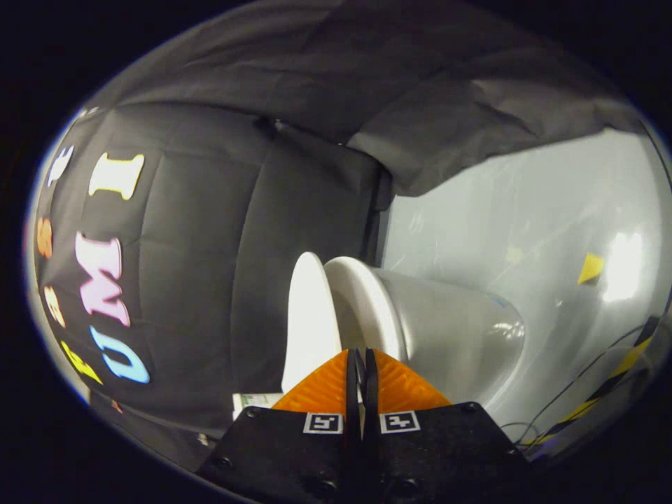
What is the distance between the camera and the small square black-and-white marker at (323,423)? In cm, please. about 5.6 cm
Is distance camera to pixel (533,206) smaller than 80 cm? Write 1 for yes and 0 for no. 1
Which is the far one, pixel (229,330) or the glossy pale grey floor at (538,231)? pixel (229,330)
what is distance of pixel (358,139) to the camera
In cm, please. about 70.8 cm
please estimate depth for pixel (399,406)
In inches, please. about 2.7 in
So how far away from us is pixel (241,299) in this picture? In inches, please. about 27.0 in
